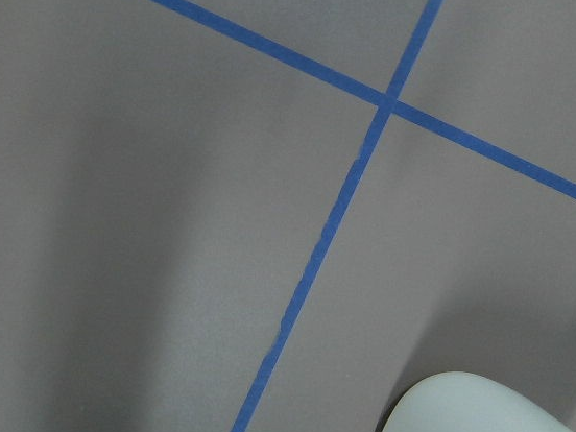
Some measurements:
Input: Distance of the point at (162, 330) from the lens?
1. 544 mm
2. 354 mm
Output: 2.
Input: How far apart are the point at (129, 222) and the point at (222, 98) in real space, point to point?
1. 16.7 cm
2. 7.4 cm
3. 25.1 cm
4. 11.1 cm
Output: 4.
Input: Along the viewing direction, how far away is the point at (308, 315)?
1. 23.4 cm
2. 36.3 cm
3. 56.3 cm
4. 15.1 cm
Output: 2.
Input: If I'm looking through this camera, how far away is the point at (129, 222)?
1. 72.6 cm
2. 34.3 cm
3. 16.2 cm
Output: 2.
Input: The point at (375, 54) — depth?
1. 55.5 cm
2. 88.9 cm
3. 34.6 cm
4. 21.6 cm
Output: 3.
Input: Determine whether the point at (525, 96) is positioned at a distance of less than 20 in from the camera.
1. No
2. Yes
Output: 2.
